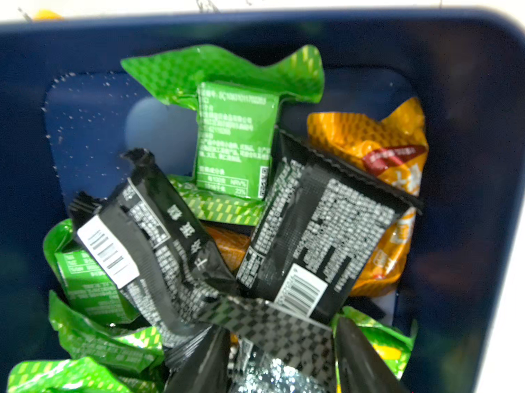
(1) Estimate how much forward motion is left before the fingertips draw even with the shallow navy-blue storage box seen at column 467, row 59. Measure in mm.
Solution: 11 mm.
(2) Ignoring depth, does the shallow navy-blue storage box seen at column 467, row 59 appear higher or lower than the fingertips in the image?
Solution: The shallow navy-blue storage box seen at column 467, row 59 is higher in the image.
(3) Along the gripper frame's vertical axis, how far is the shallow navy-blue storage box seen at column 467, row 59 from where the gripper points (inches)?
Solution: The gripper should go 3.6 in up.
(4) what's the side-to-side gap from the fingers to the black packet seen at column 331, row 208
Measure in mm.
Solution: Something like 17 mm to the right.
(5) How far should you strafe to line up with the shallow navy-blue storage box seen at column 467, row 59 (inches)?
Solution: Around 2.0 in to the right.
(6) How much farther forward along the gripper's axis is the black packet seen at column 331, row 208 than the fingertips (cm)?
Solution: Around 0.9 cm forward.
